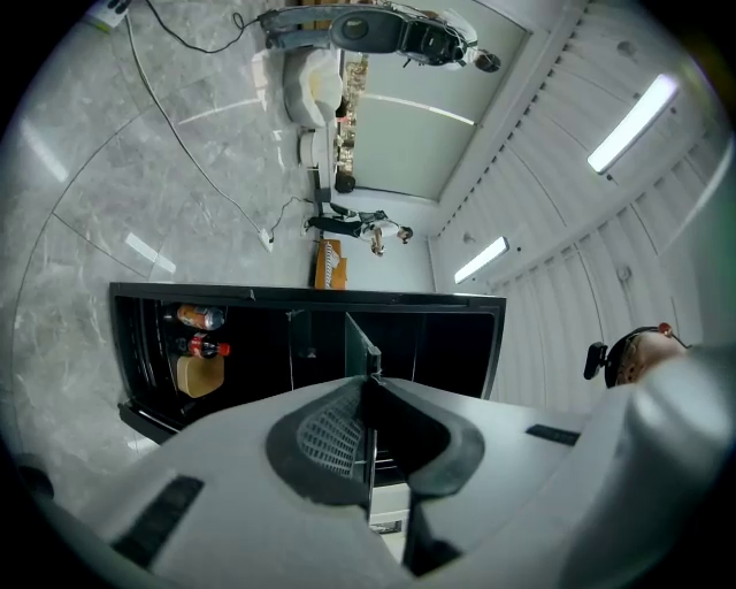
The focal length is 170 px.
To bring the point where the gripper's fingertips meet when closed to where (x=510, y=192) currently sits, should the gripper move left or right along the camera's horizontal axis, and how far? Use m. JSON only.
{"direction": "right", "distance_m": 2.033}

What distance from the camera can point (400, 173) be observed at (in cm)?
289.0

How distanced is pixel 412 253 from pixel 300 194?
2.757m

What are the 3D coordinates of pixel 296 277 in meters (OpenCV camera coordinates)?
(-0.965, -0.216, 2.240)

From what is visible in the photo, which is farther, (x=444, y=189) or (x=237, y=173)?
(x=444, y=189)

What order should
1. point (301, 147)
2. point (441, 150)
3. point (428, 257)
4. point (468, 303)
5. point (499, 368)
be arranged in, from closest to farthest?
1. point (468, 303)
2. point (301, 147)
3. point (499, 368)
4. point (441, 150)
5. point (428, 257)

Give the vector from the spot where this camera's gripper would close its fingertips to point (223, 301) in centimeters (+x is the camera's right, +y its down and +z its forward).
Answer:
(-25.3, -3.9, 13.7)

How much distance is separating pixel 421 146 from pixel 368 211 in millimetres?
1638

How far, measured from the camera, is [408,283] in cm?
373.9

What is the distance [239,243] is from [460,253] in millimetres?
3519

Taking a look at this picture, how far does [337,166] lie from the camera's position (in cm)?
276.3

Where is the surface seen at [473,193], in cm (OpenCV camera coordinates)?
(196.5, -186.9, 269.3)

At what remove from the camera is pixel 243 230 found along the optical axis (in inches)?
38.03

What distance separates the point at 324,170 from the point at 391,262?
2.274m

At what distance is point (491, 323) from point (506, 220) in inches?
105.26

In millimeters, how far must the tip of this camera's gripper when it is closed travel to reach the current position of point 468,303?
273

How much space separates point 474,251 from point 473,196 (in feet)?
3.507

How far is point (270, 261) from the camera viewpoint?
1452 millimetres

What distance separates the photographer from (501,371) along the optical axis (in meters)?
2.002

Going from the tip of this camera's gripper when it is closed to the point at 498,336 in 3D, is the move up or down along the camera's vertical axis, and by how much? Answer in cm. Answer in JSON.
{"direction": "down", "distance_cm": 4.0}

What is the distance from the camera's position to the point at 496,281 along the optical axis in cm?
212.0

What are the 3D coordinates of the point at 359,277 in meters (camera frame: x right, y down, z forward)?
(-0.176, -0.335, 3.604)

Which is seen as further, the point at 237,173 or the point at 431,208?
the point at 431,208

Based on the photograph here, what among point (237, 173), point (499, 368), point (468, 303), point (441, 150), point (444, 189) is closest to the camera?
point (468, 303)

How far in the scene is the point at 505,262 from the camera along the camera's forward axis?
6.800ft

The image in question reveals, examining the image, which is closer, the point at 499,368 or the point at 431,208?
the point at 499,368

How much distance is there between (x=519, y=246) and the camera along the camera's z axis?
183.3 cm
